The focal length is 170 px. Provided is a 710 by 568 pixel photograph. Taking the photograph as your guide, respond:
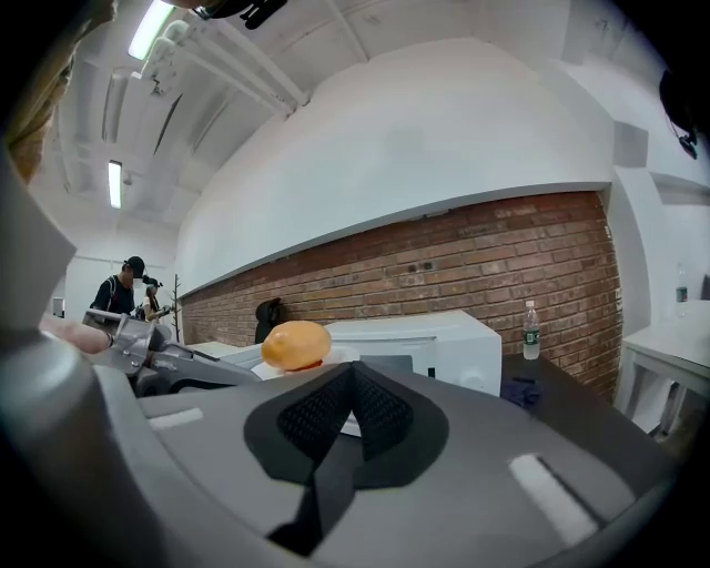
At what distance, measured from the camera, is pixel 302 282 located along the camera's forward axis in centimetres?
103.3

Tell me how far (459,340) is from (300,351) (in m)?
0.22

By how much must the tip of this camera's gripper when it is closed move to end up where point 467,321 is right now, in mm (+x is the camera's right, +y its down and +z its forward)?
(242, 31, 202)

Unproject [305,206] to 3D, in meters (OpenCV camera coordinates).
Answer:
(-0.281, -0.420, 0.881)

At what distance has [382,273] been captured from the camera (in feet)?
2.65

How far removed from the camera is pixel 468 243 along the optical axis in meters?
0.64

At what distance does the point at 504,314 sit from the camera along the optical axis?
559 millimetres

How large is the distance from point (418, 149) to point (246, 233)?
4.188ft

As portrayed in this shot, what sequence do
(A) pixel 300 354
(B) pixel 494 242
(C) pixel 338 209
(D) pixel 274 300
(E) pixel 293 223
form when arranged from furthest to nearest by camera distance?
1. (D) pixel 274 300
2. (E) pixel 293 223
3. (C) pixel 338 209
4. (B) pixel 494 242
5. (A) pixel 300 354

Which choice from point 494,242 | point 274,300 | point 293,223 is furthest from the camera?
point 274,300

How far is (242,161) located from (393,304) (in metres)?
2.11

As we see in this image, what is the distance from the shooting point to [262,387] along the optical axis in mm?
68

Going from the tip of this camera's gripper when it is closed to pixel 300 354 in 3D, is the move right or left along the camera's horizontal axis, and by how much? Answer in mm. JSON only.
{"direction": "left", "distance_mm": 59}

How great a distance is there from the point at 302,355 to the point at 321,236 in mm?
721

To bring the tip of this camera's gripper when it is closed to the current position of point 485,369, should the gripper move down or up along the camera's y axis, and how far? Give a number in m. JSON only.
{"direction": "down", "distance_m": 0.077}

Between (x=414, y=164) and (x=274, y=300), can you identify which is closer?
(x=414, y=164)

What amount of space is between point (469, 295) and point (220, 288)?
2.26 meters

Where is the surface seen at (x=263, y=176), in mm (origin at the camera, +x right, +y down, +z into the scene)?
(-745, -845, 1130)

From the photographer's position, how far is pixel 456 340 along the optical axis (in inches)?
8.58

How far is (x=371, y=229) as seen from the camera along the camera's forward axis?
0.80 metres

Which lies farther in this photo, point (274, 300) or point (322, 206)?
point (274, 300)

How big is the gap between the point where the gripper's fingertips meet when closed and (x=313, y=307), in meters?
0.92

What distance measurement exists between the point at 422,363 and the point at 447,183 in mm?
663

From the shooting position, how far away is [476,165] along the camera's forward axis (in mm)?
512

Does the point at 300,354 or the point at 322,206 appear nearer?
the point at 300,354

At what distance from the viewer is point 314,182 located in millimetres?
867

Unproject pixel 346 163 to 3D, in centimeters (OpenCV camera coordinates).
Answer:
(-4.6, -62.1, 77.9)
